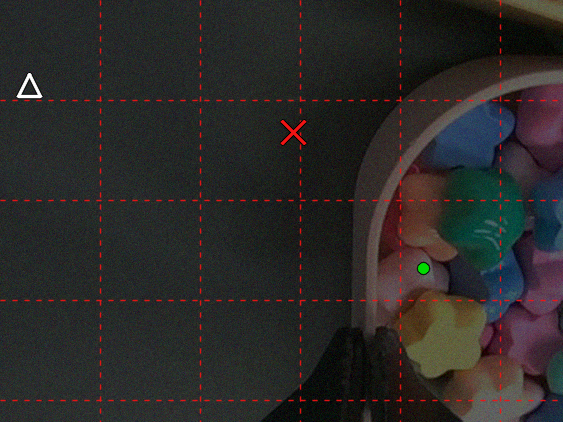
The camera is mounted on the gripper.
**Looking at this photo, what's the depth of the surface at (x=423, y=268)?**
Approximately 15.3 cm.

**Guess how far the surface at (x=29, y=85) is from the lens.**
14.2 cm or so.

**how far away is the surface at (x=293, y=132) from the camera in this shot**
About 15.6 cm.

